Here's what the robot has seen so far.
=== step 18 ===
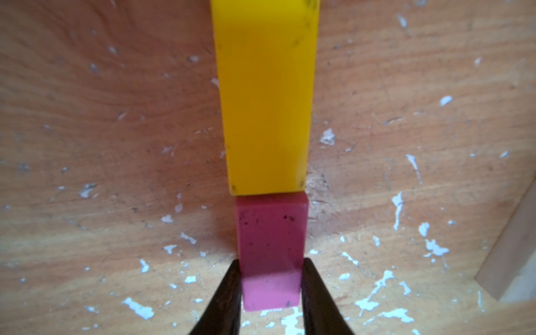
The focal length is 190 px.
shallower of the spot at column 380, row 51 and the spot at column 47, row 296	spot at column 380, row 51
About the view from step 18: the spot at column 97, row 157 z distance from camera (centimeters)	7
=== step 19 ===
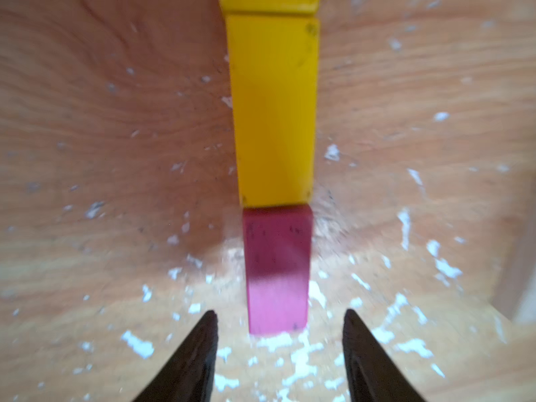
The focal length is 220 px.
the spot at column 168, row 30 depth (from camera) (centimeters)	8
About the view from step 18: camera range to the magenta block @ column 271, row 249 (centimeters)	8
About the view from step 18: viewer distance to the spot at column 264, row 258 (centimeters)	8
